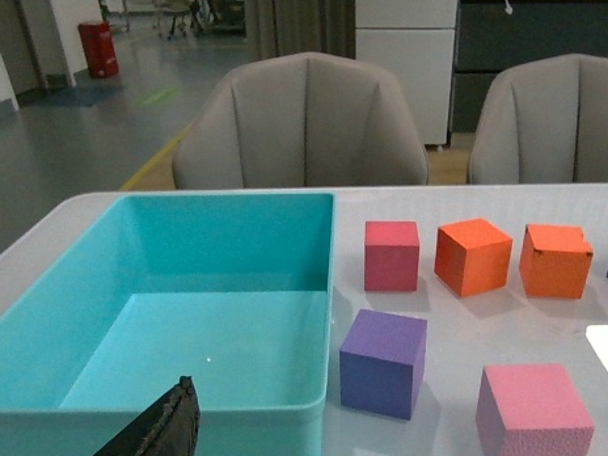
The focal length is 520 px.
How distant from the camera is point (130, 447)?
0.080 meters

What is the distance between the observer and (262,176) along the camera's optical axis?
3.508 ft

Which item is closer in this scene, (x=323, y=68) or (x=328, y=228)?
(x=328, y=228)

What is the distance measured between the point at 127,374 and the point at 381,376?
0.239m

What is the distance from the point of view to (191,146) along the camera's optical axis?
1016mm

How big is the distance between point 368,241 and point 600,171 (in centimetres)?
69.7

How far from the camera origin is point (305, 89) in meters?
1.045

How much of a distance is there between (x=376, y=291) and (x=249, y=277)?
14.8 cm

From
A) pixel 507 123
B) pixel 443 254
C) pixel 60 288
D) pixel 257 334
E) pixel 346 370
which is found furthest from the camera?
pixel 507 123

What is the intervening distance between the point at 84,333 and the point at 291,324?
194 mm

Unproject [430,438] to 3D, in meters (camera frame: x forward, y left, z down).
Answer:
(0.391, -0.099, 0.164)

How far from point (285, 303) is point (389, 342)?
19.1 centimetres

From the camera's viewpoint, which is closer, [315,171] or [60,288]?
[60,288]

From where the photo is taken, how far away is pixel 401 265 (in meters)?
0.558

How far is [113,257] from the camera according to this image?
56.1 cm

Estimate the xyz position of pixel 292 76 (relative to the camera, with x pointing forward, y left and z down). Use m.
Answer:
(1.046, 0.020, -0.293)

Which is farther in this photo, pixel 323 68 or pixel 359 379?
pixel 323 68

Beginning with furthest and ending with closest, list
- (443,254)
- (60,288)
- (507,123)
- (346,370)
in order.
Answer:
(507,123) > (443,254) > (60,288) > (346,370)

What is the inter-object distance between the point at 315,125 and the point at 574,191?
492 mm

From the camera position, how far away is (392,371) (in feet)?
1.263

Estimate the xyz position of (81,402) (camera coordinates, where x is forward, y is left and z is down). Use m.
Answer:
(0.451, 0.188, 0.149)

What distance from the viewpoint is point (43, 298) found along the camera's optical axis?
439 mm

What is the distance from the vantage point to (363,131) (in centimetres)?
100.1
